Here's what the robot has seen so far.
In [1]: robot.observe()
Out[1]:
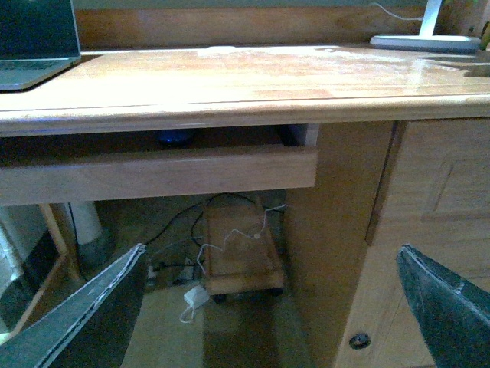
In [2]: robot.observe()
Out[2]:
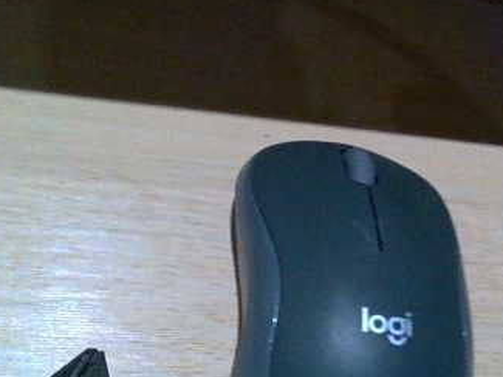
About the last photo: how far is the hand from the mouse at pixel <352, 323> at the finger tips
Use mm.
21 millimetres

